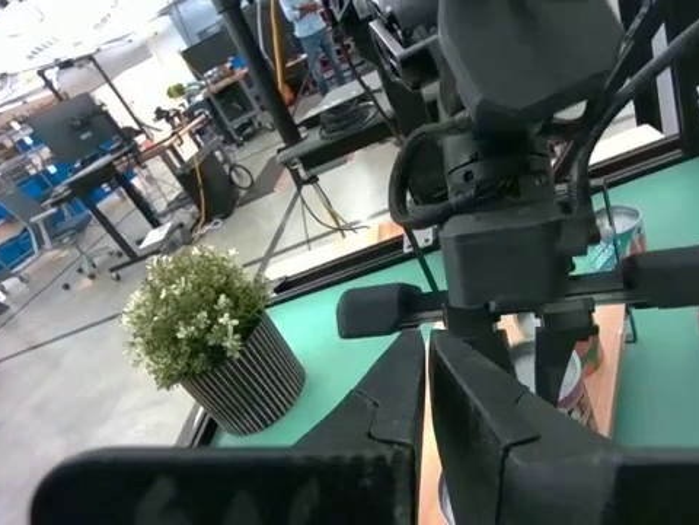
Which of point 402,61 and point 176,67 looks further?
point 176,67

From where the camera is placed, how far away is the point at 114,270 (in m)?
4.559

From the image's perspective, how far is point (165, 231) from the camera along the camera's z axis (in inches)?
175.61

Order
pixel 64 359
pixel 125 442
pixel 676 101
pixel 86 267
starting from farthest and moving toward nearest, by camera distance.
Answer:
1. pixel 86 267
2. pixel 64 359
3. pixel 125 442
4. pixel 676 101

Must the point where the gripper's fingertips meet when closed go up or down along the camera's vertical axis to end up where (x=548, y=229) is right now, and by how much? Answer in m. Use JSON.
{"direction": "up", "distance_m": 0.033}

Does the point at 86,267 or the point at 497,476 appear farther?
the point at 86,267

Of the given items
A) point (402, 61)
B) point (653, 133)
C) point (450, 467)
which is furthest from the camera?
point (653, 133)

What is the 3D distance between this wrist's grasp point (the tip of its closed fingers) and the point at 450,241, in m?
0.092

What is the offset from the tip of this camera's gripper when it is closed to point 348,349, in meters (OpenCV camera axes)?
(-0.018, 0.098, 0.539)

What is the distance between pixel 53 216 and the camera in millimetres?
5058

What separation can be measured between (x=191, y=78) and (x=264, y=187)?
1552 millimetres

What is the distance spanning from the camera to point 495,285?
187 millimetres

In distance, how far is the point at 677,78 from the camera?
22.73 inches

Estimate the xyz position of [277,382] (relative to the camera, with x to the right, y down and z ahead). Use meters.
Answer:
(-0.088, 0.148, 0.588)

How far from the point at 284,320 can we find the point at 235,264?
0.721 feet

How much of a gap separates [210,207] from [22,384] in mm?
2045

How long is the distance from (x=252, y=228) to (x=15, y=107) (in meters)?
2.854

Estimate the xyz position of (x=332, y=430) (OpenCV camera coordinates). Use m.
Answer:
(-0.002, 0.022, 0.062)

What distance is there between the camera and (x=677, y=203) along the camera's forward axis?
563 millimetres

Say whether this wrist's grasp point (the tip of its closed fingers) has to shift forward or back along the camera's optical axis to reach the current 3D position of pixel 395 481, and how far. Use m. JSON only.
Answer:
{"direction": "back", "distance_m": 0.073}

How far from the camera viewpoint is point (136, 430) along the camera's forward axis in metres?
2.384

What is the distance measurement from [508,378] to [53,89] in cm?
582.5

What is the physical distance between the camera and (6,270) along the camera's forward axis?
205.96 inches

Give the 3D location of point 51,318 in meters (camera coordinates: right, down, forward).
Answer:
(-2.727, 0.517, 4.503)

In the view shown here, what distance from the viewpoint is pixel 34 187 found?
5055 mm

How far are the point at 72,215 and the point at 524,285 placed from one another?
5772mm

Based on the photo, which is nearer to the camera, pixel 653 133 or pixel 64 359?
pixel 653 133
